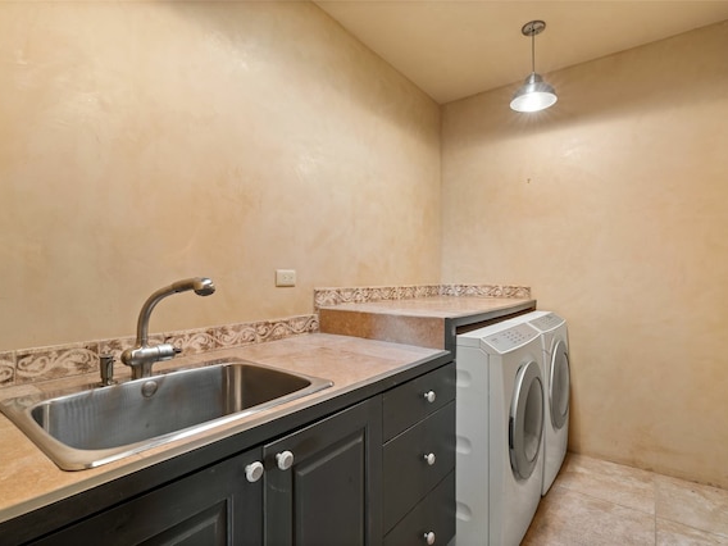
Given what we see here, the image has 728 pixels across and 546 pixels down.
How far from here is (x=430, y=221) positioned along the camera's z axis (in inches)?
118

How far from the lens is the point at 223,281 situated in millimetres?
1576

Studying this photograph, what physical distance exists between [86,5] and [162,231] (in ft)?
2.43

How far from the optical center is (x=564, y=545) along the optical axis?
65.3 inches

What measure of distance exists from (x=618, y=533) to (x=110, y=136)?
2.69 metres

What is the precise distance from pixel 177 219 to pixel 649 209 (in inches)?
103

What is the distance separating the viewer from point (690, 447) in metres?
2.14

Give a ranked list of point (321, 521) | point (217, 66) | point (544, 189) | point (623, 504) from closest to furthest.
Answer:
point (321, 521)
point (217, 66)
point (623, 504)
point (544, 189)

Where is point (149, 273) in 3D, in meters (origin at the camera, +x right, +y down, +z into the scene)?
(-0.77, 0.00, 1.36)

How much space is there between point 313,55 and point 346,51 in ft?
1.06

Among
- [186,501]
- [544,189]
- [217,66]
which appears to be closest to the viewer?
[186,501]

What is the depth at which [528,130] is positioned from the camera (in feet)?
8.85

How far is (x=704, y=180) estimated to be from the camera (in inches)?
82.6

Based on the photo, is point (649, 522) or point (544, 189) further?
point (544, 189)

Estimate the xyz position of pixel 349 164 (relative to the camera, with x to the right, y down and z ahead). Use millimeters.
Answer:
(-85, -646, 2215)

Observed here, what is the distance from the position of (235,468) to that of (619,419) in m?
2.53

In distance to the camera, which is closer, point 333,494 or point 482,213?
point 333,494

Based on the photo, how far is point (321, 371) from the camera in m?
1.24

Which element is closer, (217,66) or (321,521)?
(321,521)

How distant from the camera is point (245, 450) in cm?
80

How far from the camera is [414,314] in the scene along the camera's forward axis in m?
1.63

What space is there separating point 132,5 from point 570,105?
8.38ft

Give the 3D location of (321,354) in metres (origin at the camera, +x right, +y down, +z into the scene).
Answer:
(-0.17, 0.32, 1.48)
